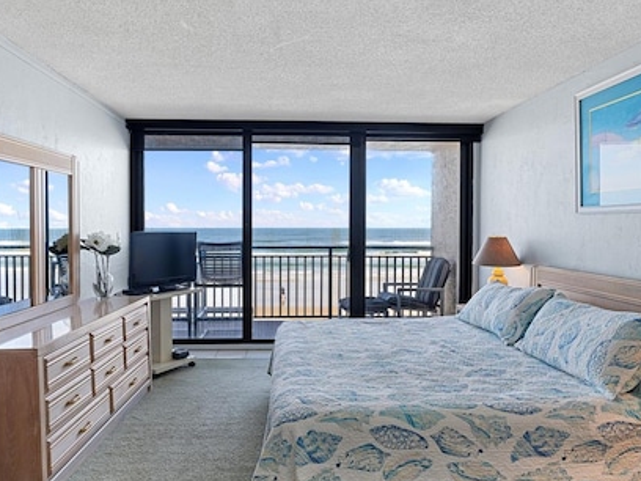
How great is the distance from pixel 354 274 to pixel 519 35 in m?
3.12

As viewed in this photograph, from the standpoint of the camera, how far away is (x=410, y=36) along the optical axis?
2724 millimetres

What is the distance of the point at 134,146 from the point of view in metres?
5.07

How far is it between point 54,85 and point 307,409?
2.90 m

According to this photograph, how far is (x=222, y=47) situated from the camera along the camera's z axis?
2.85 m

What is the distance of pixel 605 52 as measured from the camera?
3012 mm

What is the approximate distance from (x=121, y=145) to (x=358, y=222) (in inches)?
104

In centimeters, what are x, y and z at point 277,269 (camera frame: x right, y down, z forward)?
(-66, 43, 719)

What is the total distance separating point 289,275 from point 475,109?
12.2ft

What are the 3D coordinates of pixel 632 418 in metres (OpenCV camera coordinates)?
(1.30, 0.74, 2.06)

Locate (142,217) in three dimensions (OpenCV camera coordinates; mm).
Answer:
(-1965, -256, 5150)

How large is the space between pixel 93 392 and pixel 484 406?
7.35 ft

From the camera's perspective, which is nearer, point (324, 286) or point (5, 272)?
point (5, 272)

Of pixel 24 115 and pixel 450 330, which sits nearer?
pixel 24 115

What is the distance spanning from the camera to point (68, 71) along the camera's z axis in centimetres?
329

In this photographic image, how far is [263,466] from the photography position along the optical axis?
1985 mm

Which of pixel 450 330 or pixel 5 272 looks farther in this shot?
pixel 450 330

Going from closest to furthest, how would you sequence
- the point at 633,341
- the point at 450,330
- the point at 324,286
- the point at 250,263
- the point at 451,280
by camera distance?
the point at 633,341 < the point at 450,330 < the point at 250,263 < the point at 451,280 < the point at 324,286

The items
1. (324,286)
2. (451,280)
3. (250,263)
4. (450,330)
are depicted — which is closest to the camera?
(450,330)

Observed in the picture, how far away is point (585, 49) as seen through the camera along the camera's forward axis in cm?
296

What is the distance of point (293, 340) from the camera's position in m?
3.22

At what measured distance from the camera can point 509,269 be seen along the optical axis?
14.7ft

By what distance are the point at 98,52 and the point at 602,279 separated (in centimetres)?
352
